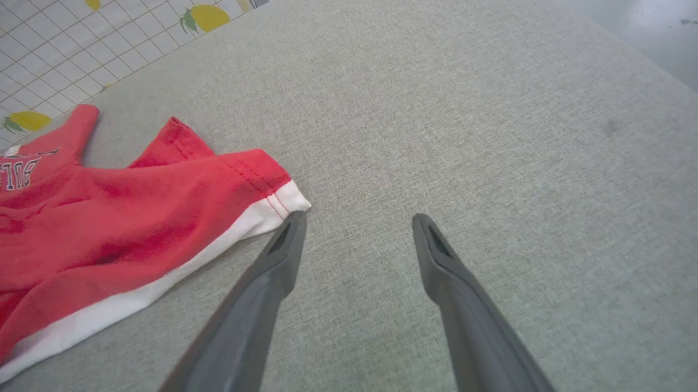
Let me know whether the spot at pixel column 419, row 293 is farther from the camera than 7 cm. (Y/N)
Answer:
Y.
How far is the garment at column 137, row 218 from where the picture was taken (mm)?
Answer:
Close to 158 mm.
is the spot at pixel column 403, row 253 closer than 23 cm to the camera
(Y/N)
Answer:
Y.
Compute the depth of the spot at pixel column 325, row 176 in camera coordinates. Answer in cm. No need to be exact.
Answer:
Maybe 16 cm.
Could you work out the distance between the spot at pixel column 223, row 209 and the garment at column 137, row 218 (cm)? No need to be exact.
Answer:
6 cm
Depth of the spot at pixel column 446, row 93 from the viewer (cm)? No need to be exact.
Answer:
17 cm, roughly.
